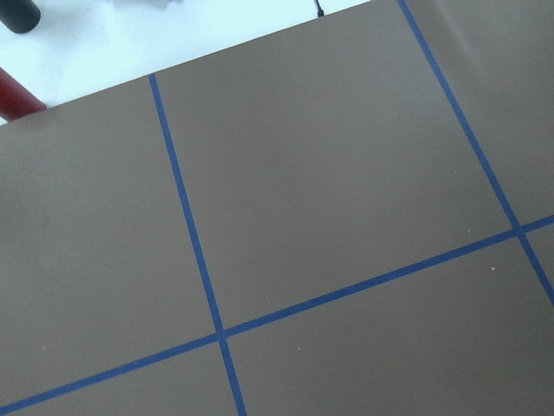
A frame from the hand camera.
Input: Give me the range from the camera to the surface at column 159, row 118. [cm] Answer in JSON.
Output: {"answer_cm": 60.2}
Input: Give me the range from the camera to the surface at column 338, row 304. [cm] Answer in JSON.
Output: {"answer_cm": 51.1}
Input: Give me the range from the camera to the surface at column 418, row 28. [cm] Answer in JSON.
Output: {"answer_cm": 60.8}
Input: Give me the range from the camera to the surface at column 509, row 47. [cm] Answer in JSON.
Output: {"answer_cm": 58.7}
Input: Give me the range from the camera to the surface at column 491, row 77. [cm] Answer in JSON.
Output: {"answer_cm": 57.7}
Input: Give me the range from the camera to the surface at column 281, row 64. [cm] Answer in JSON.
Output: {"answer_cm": 61.0}
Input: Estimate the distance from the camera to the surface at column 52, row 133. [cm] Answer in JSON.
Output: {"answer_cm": 60.8}
